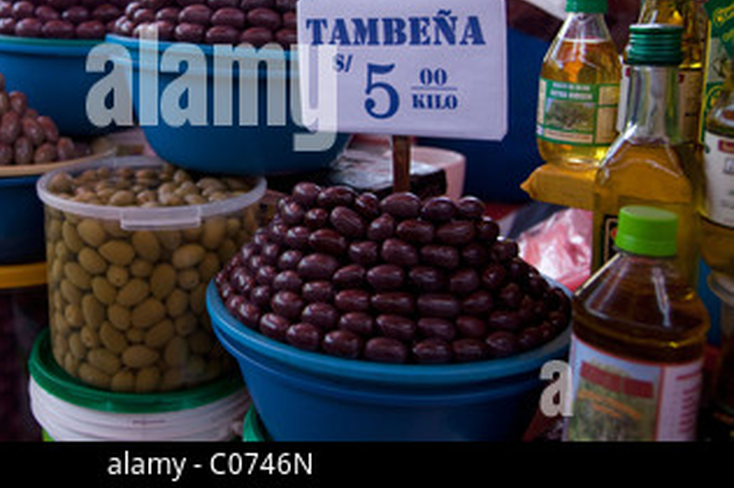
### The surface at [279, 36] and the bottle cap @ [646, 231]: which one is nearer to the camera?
The bottle cap @ [646, 231]

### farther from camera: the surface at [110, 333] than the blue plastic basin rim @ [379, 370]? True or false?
True

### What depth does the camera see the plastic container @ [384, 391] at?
75.1 cm

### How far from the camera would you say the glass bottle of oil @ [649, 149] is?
76.8 cm

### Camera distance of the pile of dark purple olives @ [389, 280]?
78.2 cm

